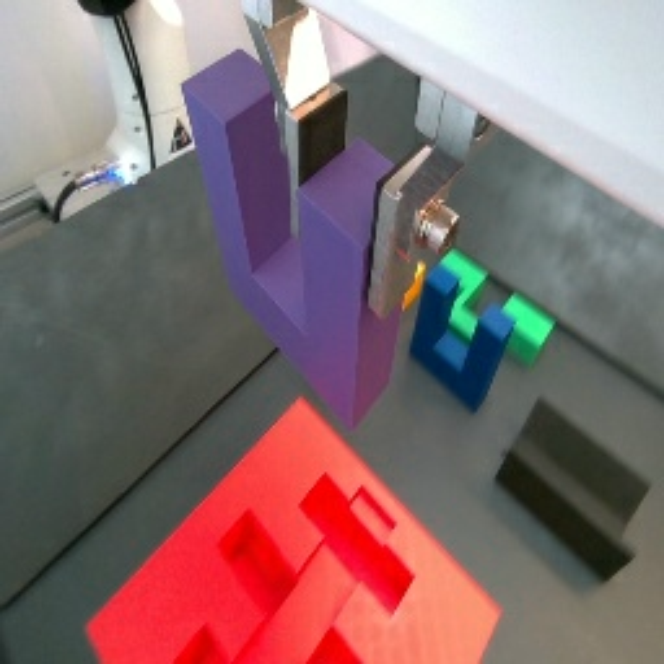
Prompt: Determine whether the surface at (434, 169) is positioned farther from the camera than the surface at (16, 151). Return JSON.
Response: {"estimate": false}

Prompt: Can you measure the surface at (226, 105) to the surface at (71, 32)? In cm, please. Return JSON.
Response: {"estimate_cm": 72.1}

Prompt: How far from the camera would you say the surface at (551, 188) is? In cm, please. Return JSON.
Response: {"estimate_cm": 58.6}

Prompt: What depth does the camera see the surface at (504, 600) at? In cm, please. Return JSON.
Response: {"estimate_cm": 38.0}

Prompt: Is the surface at (226, 105) at less than 20 centimetres from the camera? Return JSON.
Response: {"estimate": true}

